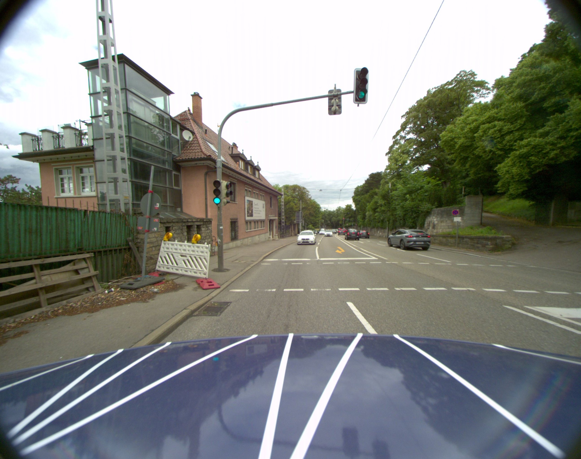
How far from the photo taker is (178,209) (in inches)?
498

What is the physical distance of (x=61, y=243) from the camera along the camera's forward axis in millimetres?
4065

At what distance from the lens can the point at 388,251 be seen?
15.2m

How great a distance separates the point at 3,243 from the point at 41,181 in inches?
506

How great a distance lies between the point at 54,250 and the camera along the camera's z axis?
3.92 m

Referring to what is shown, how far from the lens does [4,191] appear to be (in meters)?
22.3

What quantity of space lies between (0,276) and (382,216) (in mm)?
36625

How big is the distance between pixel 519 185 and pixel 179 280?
20302mm

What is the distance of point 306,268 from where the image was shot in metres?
8.68

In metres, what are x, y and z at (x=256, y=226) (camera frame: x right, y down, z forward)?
(-3.55, -0.54, 20.80)

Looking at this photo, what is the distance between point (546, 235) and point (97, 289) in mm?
22707

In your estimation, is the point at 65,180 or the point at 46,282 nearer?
the point at 46,282

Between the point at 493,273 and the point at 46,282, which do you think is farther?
the point at 493,273

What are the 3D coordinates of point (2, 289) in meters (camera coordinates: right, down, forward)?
(-4.44, 0.89, 3.14)

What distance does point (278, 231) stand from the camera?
98.2 feet

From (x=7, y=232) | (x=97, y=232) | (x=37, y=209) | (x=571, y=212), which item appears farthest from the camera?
(x=37, y=209)

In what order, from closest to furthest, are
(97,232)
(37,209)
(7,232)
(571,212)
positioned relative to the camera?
(7,232)
(97,232)
(571,212)
(37,209)

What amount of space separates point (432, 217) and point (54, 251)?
80.0ft

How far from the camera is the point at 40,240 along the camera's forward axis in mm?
3720

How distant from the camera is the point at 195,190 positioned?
1231 centimetres

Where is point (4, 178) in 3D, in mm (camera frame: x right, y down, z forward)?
(-32399, -5990, 23022)

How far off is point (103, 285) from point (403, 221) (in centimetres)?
2848

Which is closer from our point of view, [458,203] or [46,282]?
[46,282]
